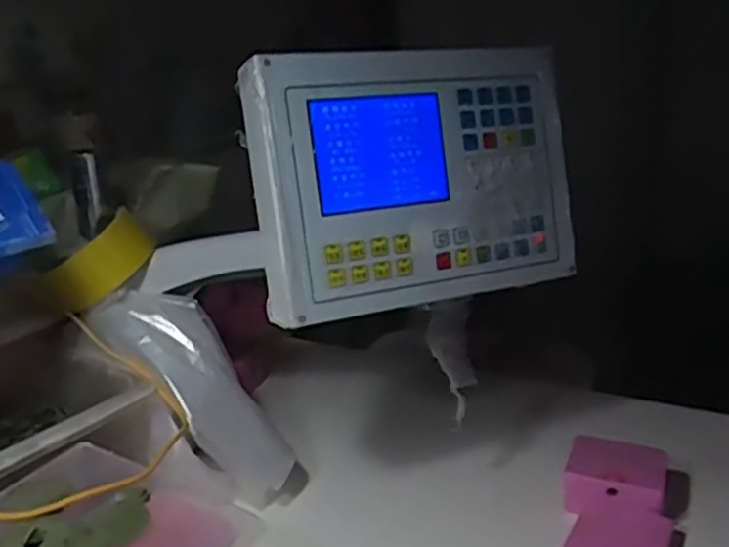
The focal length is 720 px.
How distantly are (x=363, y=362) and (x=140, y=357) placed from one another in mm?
359

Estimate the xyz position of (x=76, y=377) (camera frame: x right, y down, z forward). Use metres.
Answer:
(-0.273, 0.099, 0.686)

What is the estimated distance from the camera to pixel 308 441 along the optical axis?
2.428 ft

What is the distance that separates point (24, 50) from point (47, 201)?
46.6 cm

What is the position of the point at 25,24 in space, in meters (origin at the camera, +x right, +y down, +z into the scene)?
(-0.486, -0.357, 1.038)

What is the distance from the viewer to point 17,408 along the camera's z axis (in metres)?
0.644

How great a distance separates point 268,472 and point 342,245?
229mm

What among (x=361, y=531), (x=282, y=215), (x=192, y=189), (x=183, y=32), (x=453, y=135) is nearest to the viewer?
(x=282, y=215)

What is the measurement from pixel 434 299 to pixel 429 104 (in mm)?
146

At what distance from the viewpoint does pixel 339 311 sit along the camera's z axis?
0.510 metres

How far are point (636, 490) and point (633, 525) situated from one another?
2.7 cm

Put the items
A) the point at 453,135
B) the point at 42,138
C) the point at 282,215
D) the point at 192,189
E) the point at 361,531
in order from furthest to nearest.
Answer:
the point at 42,138 > the point at 192,189 > the point at 361,531 > the point at 453,135 > the point at 282,215

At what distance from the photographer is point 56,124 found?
987mm

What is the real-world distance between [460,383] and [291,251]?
19.4 centimetres

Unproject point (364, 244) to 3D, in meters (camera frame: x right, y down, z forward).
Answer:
(0.000, -0.021, 0.523)

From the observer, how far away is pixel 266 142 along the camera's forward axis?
492 millimetres

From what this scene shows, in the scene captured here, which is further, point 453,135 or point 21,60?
point 21,60

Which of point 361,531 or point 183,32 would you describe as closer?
point 361,531

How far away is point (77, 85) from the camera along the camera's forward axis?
1.057 meters

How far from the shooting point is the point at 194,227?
0.752 m

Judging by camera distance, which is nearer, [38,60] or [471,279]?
[471,279]

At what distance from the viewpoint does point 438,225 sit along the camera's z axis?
546 mm

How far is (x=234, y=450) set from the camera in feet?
1.999
